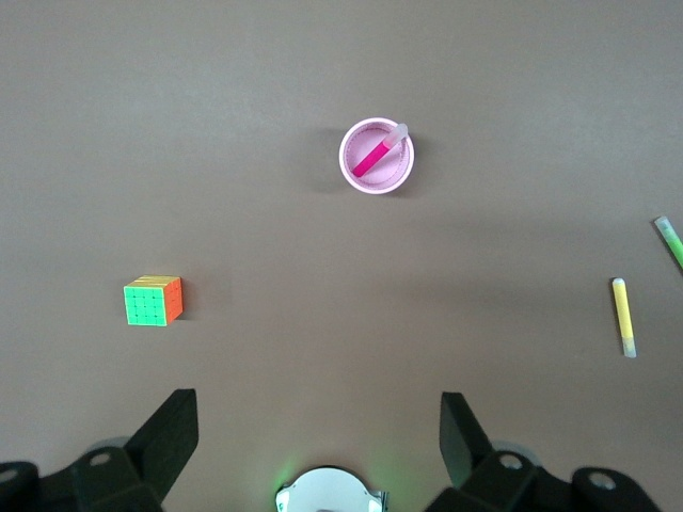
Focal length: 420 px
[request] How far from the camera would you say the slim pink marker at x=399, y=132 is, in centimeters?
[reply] 48.3
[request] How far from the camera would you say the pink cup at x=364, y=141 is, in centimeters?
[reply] 57.4
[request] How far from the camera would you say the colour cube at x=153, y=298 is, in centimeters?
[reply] 59.1
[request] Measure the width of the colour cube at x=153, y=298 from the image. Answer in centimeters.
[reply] 7.8
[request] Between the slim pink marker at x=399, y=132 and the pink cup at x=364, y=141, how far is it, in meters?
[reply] 0.100
